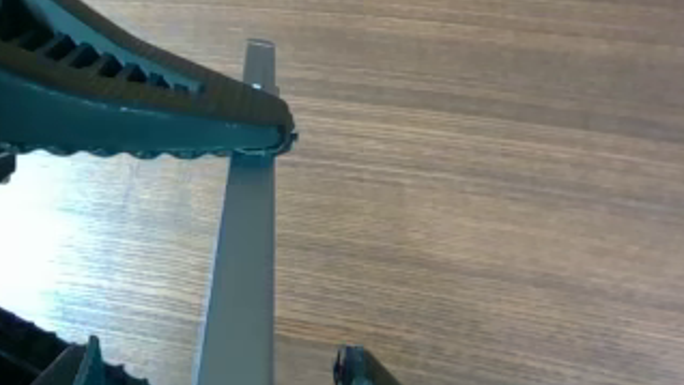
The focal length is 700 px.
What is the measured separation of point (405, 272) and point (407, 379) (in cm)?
6.0

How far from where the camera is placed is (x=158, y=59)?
0.12m

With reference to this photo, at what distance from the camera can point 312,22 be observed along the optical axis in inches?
18.94

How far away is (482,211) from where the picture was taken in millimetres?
443

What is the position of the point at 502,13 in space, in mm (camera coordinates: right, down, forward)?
(106, -121, 484)

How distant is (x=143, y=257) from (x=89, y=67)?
0.33 meters

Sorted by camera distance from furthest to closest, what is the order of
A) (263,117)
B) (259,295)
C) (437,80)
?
(437,80)
(263,117)
(259,295)

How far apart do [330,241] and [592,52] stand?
0.21m

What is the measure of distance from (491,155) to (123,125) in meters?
0.37

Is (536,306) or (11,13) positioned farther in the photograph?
(536,306)

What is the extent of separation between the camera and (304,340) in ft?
1.37

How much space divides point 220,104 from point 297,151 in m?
0.34

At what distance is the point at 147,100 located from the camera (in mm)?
106

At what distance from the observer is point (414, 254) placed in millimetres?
434

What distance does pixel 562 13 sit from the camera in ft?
1.59

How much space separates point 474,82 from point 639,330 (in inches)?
6.70

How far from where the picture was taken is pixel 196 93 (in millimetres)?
116

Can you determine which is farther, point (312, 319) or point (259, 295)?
point (312, 319)

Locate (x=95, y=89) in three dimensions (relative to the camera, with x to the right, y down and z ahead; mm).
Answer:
(-37, -16, 101)

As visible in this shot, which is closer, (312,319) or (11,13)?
(11,13)

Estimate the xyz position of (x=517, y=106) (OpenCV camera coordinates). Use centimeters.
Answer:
(10.8, -5.6, 46.4)

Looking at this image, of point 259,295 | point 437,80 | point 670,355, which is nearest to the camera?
point 259,295

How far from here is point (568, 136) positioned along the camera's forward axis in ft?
1.50
